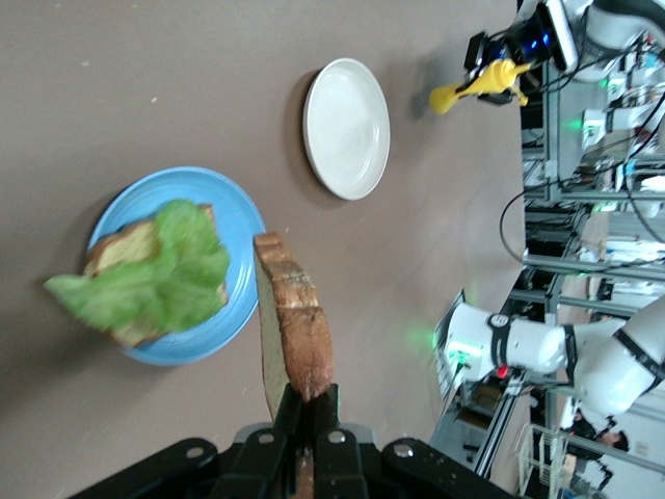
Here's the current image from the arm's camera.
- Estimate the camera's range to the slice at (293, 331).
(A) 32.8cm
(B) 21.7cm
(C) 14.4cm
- C
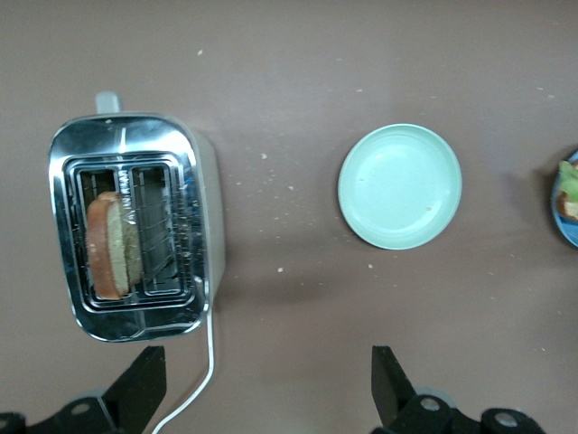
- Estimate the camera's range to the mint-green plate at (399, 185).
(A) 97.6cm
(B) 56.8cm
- B
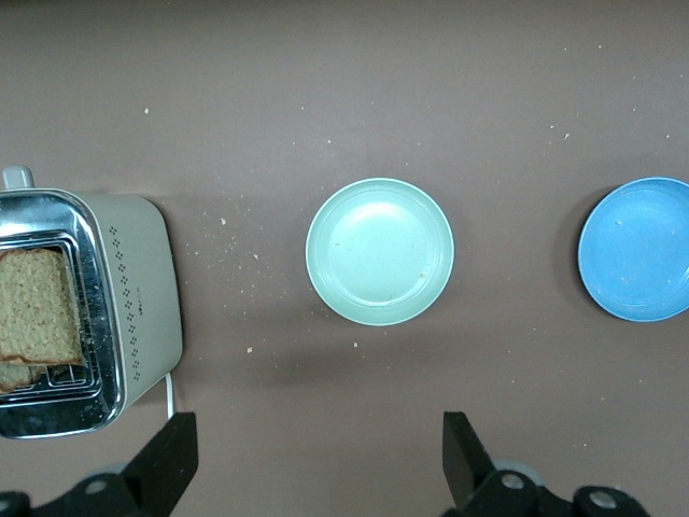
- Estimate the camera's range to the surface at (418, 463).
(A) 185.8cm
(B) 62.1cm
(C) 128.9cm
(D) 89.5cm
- B
